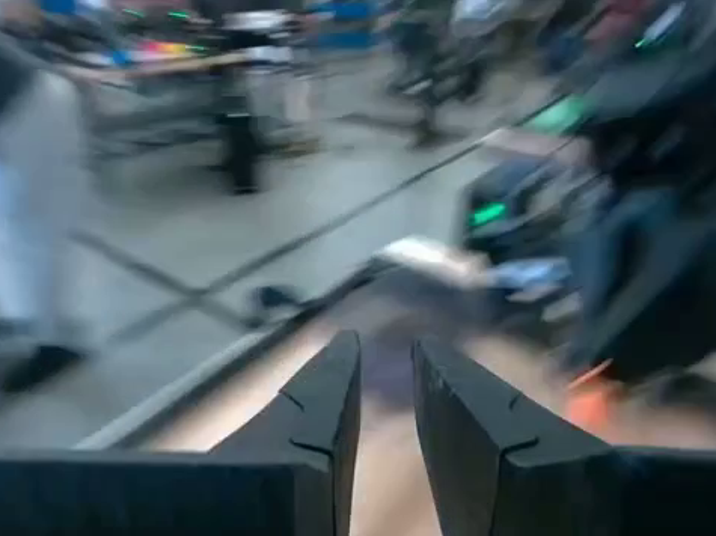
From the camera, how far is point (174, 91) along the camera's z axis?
3.924 m

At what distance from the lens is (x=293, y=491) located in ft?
0.112

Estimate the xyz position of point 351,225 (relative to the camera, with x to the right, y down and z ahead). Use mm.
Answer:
(-40, -265, 3034)

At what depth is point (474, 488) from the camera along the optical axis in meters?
0.069

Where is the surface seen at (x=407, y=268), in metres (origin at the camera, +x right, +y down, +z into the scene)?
(0.076, 0.001, 0.762)

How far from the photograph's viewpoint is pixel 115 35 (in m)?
3.265

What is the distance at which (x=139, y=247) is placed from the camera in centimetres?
276.9

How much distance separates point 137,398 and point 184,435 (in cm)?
140.7

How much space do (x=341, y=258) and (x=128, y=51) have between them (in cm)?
218.1

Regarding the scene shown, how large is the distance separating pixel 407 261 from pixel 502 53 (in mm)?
5371

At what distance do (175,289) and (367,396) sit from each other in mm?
2024

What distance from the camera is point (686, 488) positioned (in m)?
0.036

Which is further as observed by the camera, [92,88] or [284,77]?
[284,77]

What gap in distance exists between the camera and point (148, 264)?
8.573ft

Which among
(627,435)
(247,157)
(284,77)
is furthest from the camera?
(284,77)

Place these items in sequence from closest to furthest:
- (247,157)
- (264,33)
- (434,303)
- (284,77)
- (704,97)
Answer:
(704,97), (434,303), (247,157), (264,33), (284,77)

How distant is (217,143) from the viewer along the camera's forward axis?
4210 mm

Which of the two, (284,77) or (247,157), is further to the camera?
(284,77)

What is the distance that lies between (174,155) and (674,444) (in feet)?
14.080

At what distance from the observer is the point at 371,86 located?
576.0 centimetres

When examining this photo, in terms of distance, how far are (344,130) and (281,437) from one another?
16.398ft

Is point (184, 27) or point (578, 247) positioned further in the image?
point (184, 27)

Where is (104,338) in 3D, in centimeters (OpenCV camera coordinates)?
(-109.3, 30.3, 206.6)
